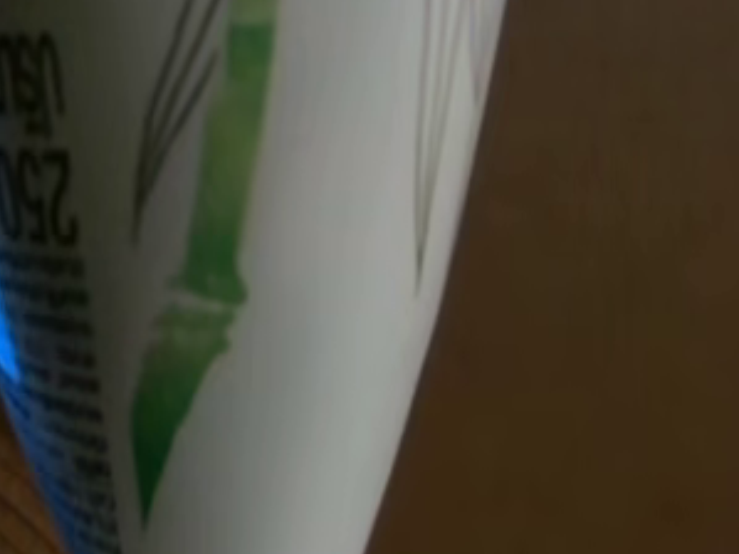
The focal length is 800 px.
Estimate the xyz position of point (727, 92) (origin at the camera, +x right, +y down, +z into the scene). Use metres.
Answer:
(0.080, -0.042, 0.200)

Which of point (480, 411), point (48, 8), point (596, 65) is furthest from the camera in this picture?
point (480, 411)

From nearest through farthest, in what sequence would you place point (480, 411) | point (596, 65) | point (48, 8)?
point (48, 8) → point (596, 65) → point (480, 411)

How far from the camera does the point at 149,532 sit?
0.058 metres

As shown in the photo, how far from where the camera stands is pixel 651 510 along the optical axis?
25.7 centimetres

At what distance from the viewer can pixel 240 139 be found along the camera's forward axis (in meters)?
0.053

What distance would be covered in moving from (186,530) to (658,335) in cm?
19.4

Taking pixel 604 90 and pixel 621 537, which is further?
pixel 621 537

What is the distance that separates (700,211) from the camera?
214 mm

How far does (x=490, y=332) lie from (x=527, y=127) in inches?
2.32

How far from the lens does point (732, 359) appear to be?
0.233m

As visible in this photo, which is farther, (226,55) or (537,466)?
(537,466)

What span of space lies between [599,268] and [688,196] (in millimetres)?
27

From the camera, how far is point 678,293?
225 mm

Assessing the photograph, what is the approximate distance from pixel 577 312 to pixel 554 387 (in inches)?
0.96

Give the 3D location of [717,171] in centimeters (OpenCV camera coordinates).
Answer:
(8.2, -2.5, 20.9)

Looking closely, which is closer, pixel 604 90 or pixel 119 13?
pixel 119 13

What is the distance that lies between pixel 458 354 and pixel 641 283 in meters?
0.051

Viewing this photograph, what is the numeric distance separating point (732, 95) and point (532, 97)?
44 millimetres

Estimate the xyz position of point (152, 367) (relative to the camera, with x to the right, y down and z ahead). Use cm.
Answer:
(-1.5, 0.6, 5.5)

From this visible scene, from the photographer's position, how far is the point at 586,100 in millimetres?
200

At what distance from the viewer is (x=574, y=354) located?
0.768 feet

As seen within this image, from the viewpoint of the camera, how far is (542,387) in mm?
240
